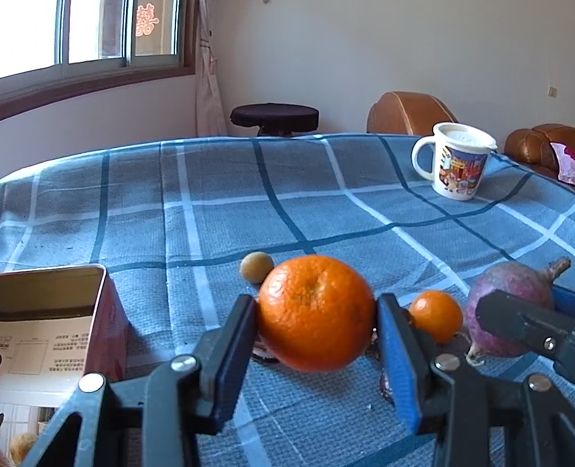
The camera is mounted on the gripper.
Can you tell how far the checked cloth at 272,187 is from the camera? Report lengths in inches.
16.0 in
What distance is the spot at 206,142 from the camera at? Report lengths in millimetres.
415 mm
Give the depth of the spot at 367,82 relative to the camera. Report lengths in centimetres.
222.2 cm
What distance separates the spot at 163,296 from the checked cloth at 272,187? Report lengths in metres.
0.215 m
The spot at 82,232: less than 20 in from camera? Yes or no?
yes
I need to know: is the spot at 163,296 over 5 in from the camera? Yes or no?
yes
